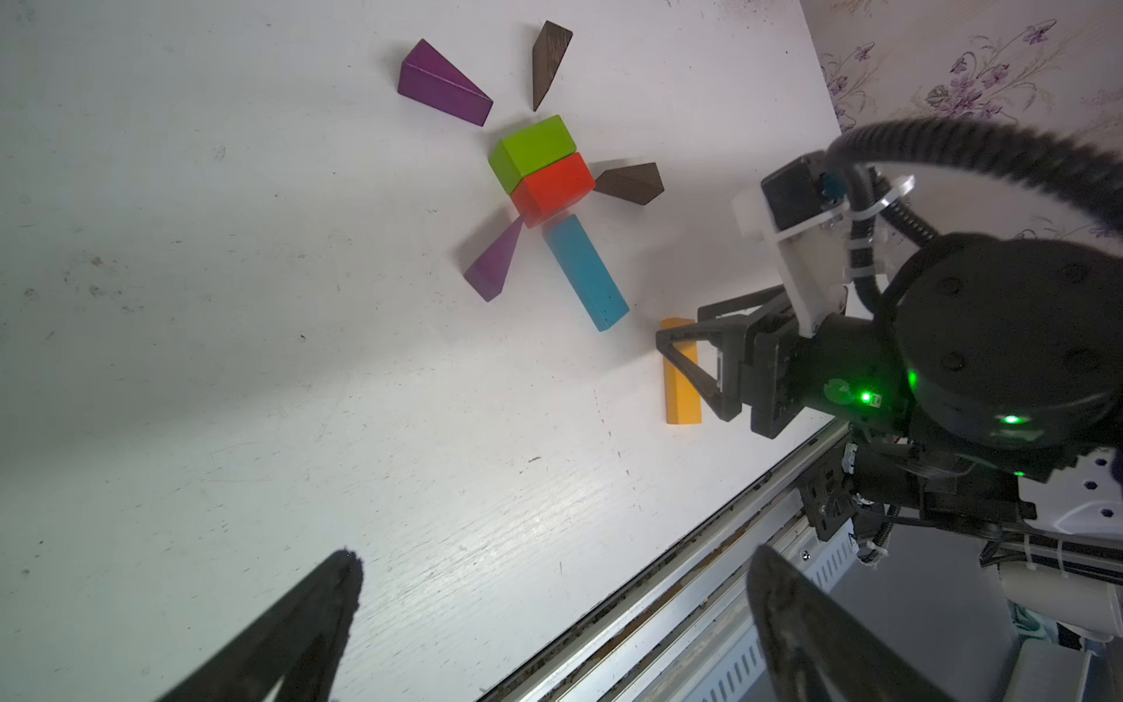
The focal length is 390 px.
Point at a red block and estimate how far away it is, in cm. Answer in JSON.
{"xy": [556, 185], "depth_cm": 30.2}
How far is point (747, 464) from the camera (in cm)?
39.7
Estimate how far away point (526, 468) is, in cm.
29.2
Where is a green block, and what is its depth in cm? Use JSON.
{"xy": [534, 149], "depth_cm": 29.8}
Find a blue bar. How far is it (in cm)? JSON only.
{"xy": [586, 274], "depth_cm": 32.2}
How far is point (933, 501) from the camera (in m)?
0.386
